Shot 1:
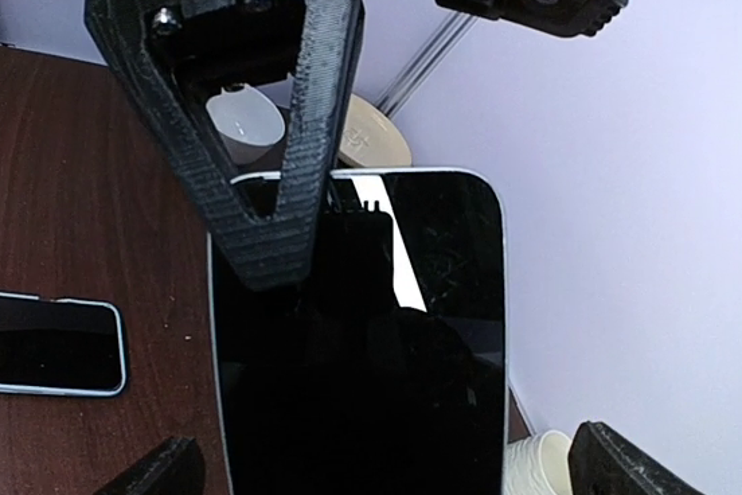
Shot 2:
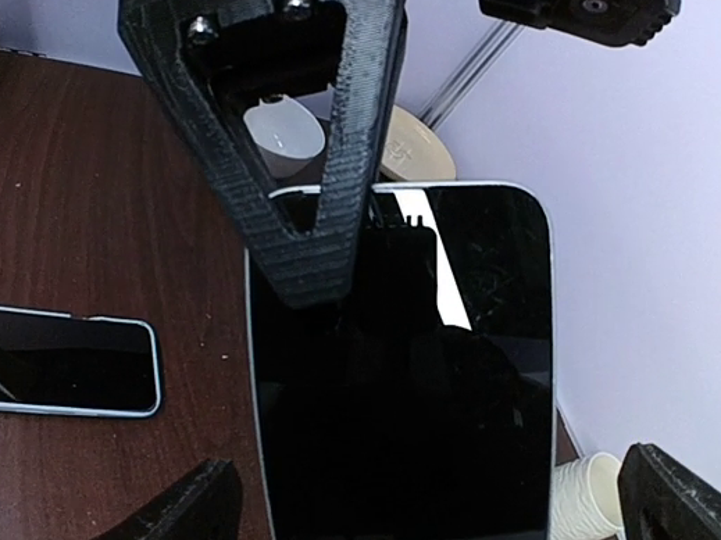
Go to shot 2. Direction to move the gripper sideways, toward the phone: left.
